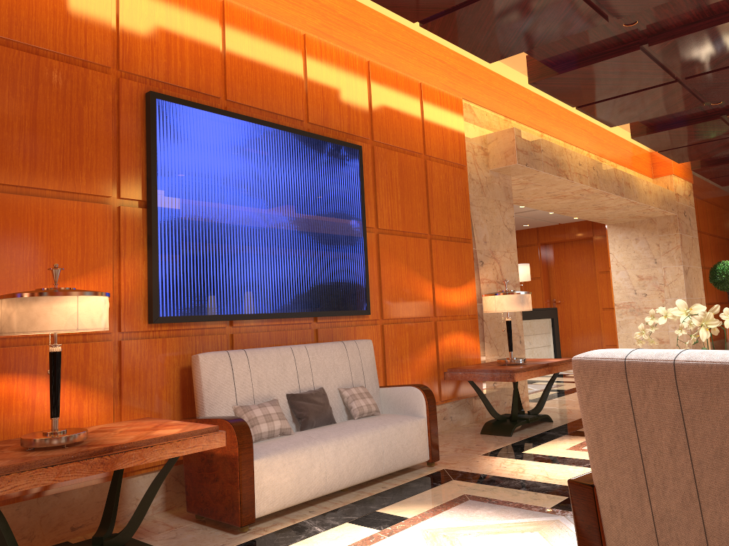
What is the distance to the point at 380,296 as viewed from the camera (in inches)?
217

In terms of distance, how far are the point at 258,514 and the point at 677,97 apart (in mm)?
5963

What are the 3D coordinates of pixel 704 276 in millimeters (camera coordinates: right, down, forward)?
(7473, 641, 13868)

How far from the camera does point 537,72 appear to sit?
6.05 metres

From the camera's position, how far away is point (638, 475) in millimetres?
1714

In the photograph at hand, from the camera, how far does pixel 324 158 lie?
508cm

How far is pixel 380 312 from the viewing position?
18.0 ft

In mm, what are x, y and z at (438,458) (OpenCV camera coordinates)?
(543, 1542, 4601)

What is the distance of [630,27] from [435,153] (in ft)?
6.82

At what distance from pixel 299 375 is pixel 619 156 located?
8.30 meters

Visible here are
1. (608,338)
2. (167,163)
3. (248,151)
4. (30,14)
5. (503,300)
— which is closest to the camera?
(30,14)

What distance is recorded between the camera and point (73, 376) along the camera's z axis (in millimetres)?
3451

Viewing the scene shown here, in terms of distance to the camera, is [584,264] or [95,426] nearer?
[95,426]

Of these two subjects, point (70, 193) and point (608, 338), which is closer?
point (70, 193)

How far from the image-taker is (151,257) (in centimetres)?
383

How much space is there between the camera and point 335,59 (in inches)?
213

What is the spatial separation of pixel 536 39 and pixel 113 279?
3711 millimetres

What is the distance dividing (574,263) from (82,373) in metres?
12.9

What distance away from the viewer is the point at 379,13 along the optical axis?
19.7ft

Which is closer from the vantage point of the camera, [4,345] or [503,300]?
[4,345]

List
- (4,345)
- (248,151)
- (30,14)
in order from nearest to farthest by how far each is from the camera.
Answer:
1. (4,345)
2. (30,14)
3. (248,151)

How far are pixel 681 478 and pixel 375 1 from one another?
12.1ft

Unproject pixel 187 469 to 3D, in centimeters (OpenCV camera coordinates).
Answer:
(-102, 128, 362)
